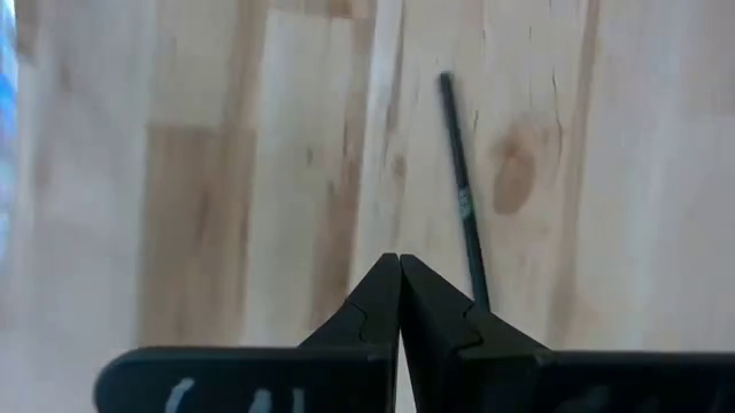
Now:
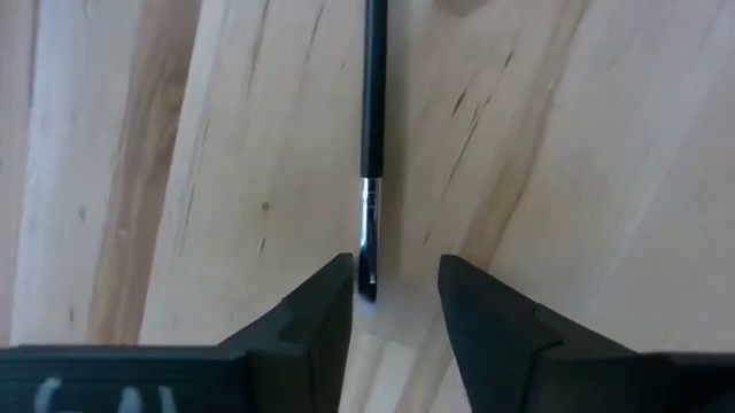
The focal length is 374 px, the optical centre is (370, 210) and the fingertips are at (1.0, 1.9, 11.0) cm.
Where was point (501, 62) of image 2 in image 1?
[540, 235]
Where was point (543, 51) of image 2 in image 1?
[561, 224]
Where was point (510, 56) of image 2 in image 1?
[545, 231]
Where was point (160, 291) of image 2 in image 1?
out of view
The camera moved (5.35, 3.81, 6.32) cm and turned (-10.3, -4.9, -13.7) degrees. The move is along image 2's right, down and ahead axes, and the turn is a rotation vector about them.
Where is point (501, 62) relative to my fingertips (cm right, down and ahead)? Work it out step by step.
Same point in image 1: (540, 235)
Lens distortion: small
Without the rotation = (540, 235) rotated by (10.3, 4.9, 13.7) degrees = (576, 213)
Shift in y = 213 - 62 = 151 px
Pixels from centre = 213 - 210 = 3 px
Depth = (focal length * move down - pixels from centre * move ahead) / shift = (374 * 3.81 - 3 * 6.32) / 151 = (1424.94 - 18.96) / 151 = 1405.98 / 151 = 9.3 cm
Right of the camera = (x - centre x) * depth / focal length = (501 - 370) * 9.3 / 374 = 3.3 cm
Down from the camera = (y - centre y) * depth / focal length = (62 - 210) * 9.3 / 374 = -3.7 cm
From the fingertips = (right, down, depth) - fingertips = (3.3, -3.7, 9.3) - (1.0, 1.9, 11.0) = (2.3, -5.6, -1.7) cm
Is that point where the fingertips would close? no
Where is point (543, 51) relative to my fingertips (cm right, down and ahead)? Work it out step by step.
Same point in image 1: (561, 224)
Lens distortion: small
Without the rotation = (561, 224) rotated by (10.3, 4.9, 13.7) degrees = (602, 207)
Shift in y = 207 - 51 = 156 px
Pixels from centre = 207 - 210 = -3 px
Depth = (focal length * move down - pixels from centre * move ahead) / shift = (374 * 3.81 - (-3) * 6.32) / 156 = (1424.94 - (-18.96)) / 156 = 1443.9 / 156 = 9.3 cm
Right of the camera = (x - centre x) * depth / focal length = (543 - 370) * 9.3 / 374 = 4.3 cm
Down from the camera = (y - centre y) * depth / focal length = (51 - 210) * 9.3 / 374 = -4.0 cm
From the fingertips = (right, down, depth) - fingertips = (4.3, -4.0, 9.3) - (1.0, 1.9, 11.0) = (3.3, -5.9, -1.7) cm
Is that point where the fingertips would close? no
